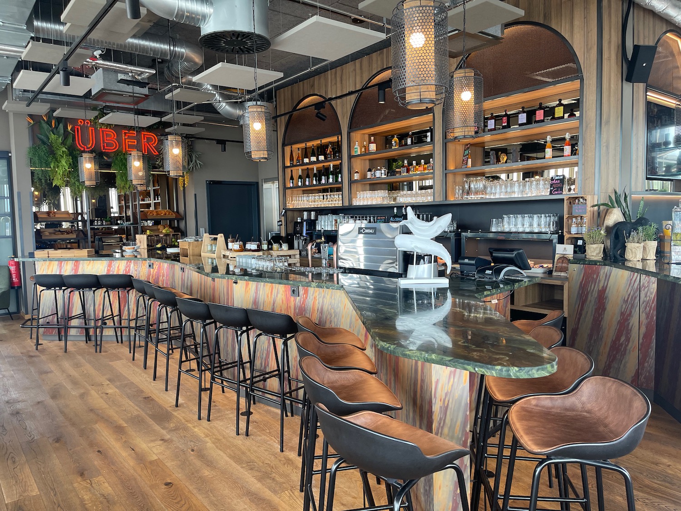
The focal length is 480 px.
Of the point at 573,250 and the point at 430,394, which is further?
the point at 573,250

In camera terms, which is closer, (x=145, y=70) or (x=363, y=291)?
(x=363, y=291)

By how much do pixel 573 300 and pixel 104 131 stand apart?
25.9 ft

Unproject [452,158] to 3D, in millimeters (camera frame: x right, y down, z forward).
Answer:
(1373, -1187, 5922)

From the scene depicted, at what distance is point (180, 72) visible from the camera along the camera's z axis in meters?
6.05

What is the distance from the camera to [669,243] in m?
4.14

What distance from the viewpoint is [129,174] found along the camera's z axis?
6.97m

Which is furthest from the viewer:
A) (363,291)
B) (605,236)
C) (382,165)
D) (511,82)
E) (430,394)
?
(382,165)

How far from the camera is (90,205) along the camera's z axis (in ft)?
29.9

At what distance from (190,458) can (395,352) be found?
202 cm

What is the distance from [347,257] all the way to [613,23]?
3315 millimetres

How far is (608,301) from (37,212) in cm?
880

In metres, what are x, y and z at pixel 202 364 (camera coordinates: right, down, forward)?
(-1.10, 0.87, 3.86)

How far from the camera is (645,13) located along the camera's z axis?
4.90m

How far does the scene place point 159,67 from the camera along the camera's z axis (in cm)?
715

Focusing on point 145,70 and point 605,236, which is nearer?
point 605,236

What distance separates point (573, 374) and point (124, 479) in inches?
99.1

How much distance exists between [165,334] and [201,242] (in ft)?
3.85

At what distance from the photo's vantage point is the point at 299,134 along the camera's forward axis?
833 cm

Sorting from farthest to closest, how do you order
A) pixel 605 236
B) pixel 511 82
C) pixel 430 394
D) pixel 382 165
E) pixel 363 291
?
pixel 382 165 > pixel 511 82 > pixel 605 236 > pixel 363 291 > pixel 430 394

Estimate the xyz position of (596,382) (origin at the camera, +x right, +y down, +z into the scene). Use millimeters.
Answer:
(927, 460, 1753)

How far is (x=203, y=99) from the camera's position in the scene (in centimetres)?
652

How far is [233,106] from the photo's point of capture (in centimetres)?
752
